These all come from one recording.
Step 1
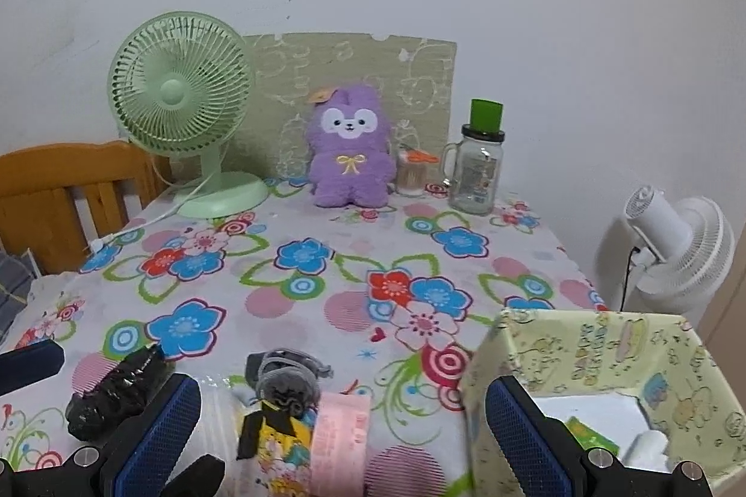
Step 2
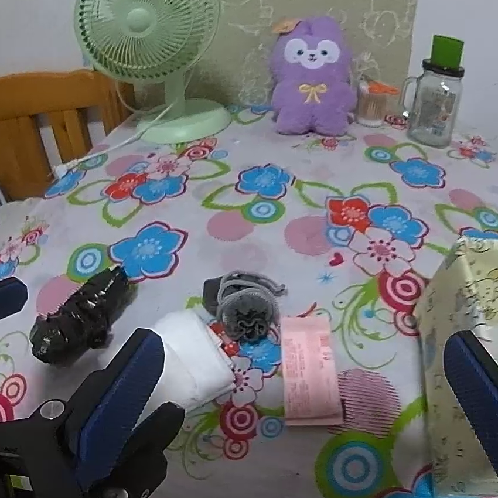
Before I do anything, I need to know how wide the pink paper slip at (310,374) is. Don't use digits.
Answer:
forty millimetres
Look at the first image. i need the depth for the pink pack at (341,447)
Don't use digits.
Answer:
two hundred forty-one millimetres
